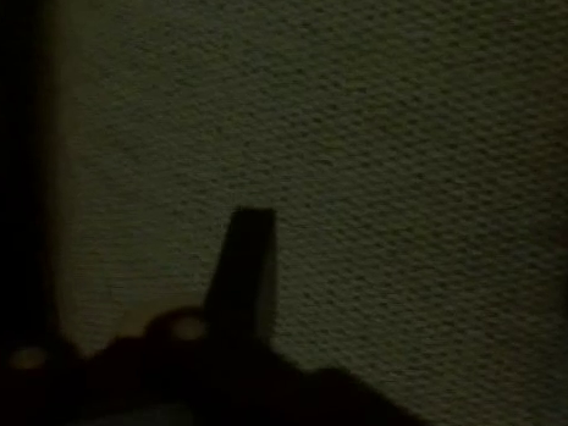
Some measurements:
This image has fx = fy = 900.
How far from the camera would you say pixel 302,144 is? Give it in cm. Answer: approx. 23.9 centimeters
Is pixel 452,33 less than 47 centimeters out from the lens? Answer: yes
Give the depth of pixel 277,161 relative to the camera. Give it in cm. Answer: approx. 24.4 centimeters
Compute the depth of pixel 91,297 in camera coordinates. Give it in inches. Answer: approx. 12.6 inches
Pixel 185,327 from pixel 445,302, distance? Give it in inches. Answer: approx. 5.1 inches
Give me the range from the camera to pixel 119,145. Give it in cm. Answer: approx. 29.0 centimeters
